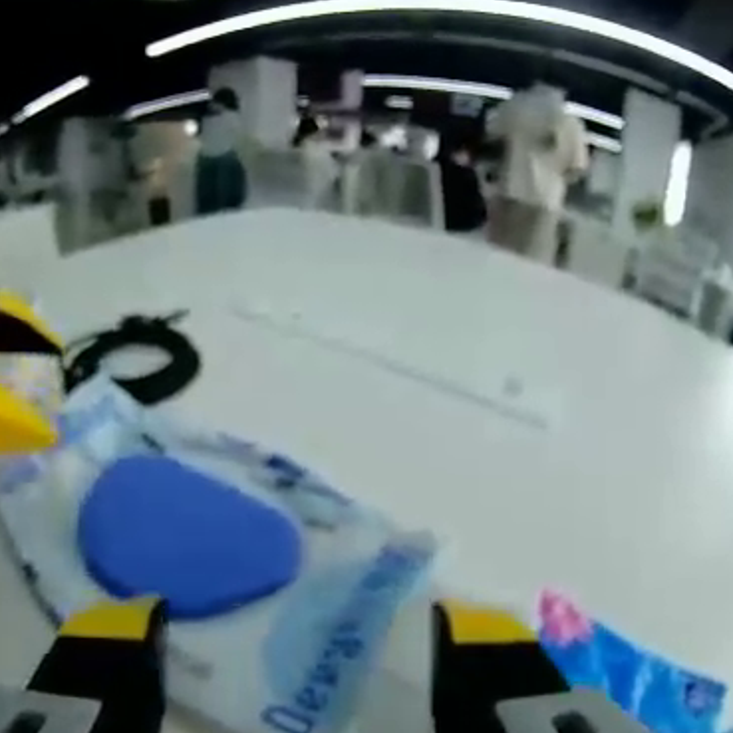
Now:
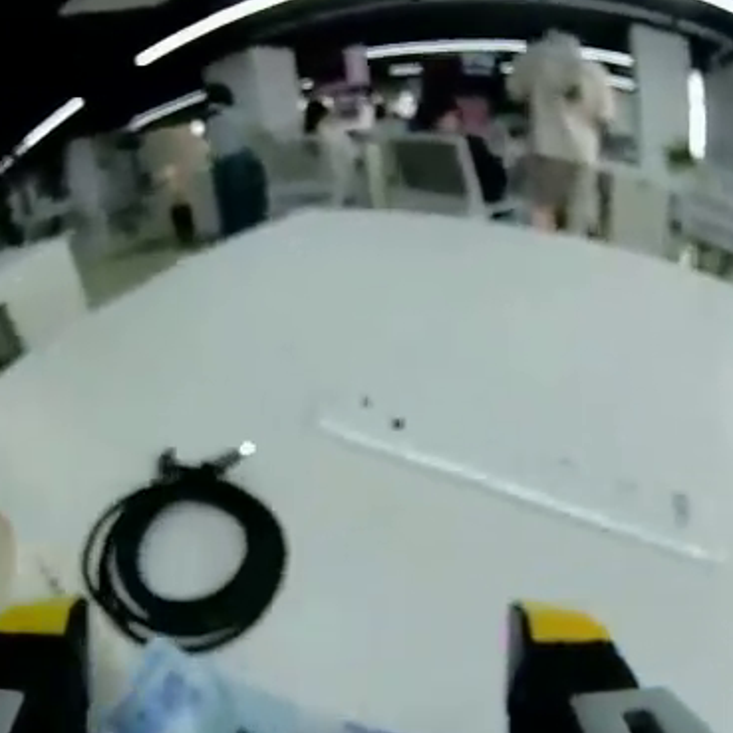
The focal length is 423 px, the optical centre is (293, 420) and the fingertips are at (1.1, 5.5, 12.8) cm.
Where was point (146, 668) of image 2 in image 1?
[89, 391]
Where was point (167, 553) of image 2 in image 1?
[116, 360]
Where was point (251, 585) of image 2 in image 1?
[171, 373]
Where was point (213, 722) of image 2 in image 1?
[128, 430]
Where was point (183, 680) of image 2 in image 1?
[114, 400]
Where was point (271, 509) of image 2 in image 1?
[195, 348]
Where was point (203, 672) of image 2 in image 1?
[128, 399]
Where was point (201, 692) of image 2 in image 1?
[124, 413]
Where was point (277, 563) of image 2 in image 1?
[191, 366]
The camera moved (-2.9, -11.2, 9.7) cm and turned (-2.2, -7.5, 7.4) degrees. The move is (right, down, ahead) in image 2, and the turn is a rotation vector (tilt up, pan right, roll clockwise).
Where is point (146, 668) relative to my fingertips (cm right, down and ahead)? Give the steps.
Same point in image 1: (89, 391)
Lens distortion: too large to triangulate
Depth by eye ≈ 14.4 cm
Right of the camera ≈ -6.0 cm
Down from the camera ≈ 10.2 cm
Offset = (right, down, depth) - fingertips = (-6.0, 10.2, 14.4) - (1.1, 5.5, 12.8) = (-7.1, 4.7, 1.6) cm
Between the fingers? no
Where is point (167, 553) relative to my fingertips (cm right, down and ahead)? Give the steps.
Same point in image 1: (116, 360)
Lens distortion: small
With the camera's turn undone = (116, 360) rotated by (2.2, 7.5, -7.4) degrees = (170, 365)
Shift in y = 365 - 553 = -188 px
Pixels from centre = 365 - 420 = -55 px
Depth = (focal length × move down - pixels from centre × move ahead) / shift = (423 × (-11.2) - (-55) × 9.7) / (-188) = (-4737.6 - (-533.5)) / (-188) = -4204.1 / (-188) = 22.4 cm
Right of the camera ≈ -7.1 cm
Down from the camera ≈ 7.5 cm
Offset = (right, down, depth) - fingertips = (-7.1, 7.5, 22.4) - (1.1, 5.5, 12.8) = (-8.2, 2.0, 9.6) cm
Between the fingers? no
